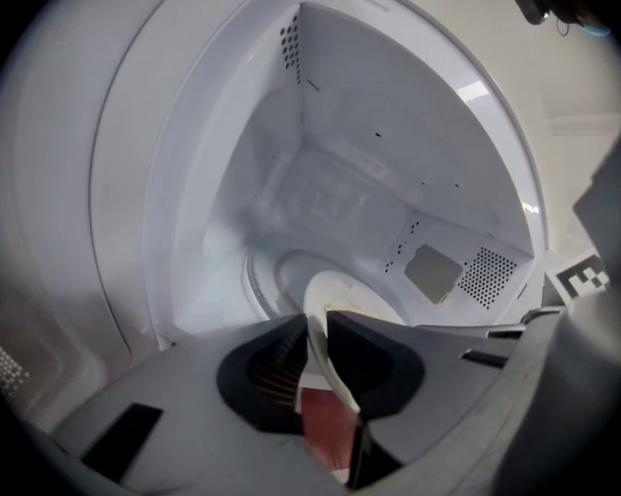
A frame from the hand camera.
Point (375, 122) is at a depth of 4.7 inches.
Of point (251, 293) and point (292, 266), the one sitting further away is point (292, 266).
Point (269, 126) has a depth from the camera of 4.3 inches.
Given point (361, 169) and point (264, 301), the farther one from the lens is point (361, 169).
From the viewpoint of this photo, point (188, 327) is 3.1 inches away.
